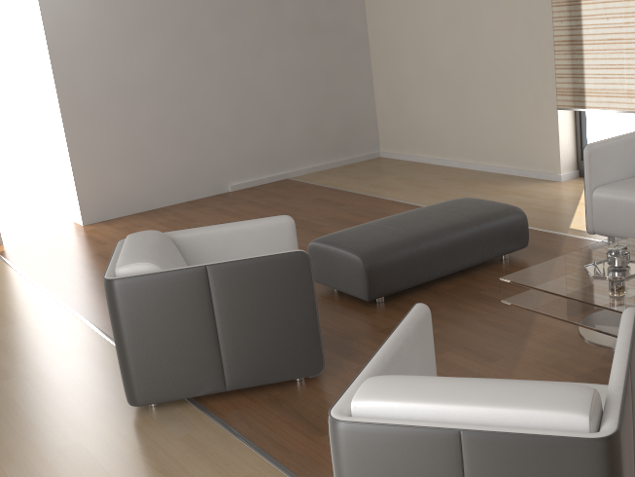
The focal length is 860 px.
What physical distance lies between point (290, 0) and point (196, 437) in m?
6.05

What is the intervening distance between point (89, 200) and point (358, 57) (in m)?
3.25

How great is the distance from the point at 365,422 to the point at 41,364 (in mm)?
3030

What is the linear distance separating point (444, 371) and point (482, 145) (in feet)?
15.0

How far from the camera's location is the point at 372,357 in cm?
261

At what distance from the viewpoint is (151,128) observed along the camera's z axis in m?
8.24

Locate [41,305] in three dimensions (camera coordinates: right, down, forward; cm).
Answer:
(-182, 44, 583)

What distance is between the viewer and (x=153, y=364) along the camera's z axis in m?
3.91

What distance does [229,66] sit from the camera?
337 inches

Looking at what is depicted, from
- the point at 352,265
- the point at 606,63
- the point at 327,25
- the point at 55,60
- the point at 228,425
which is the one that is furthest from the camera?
the point at 327,25

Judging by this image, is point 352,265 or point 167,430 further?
point 352,265

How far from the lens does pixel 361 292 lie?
4933 millimetres

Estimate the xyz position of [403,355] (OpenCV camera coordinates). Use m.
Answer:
(0.27, 0.37, 2.73)

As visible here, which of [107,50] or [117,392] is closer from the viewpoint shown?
[117,392]

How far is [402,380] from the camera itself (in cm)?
232

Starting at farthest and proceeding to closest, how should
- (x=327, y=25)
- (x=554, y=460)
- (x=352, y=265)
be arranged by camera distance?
(x=327, y=25) → (x=352, y=265) → (x=554, y=460)

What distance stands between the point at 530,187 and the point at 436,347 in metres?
3.46

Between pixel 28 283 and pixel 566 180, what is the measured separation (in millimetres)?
4476

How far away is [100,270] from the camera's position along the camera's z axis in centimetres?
649

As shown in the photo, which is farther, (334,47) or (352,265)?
(334,47)

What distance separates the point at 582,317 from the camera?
3.84m

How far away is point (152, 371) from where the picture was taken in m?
3.92

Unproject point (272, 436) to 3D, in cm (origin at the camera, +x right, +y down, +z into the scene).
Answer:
(-18, 82, 362)
